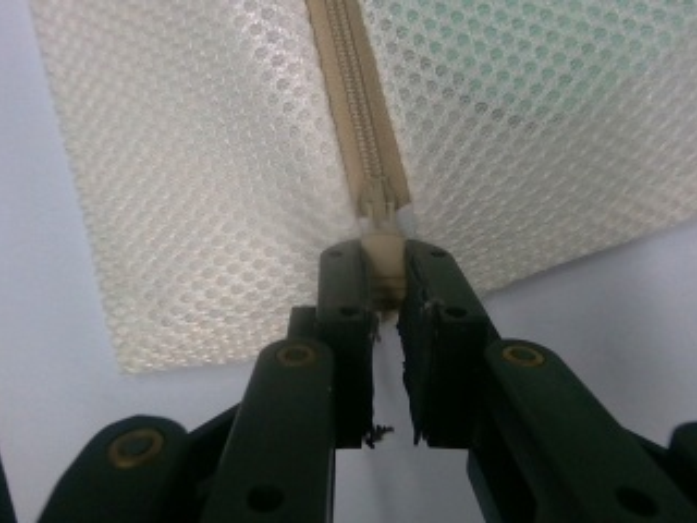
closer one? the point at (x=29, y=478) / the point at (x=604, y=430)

point at (x=604, y=430)

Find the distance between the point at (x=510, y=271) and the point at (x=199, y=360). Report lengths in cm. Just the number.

9.0

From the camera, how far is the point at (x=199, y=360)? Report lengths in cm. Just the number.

13.2

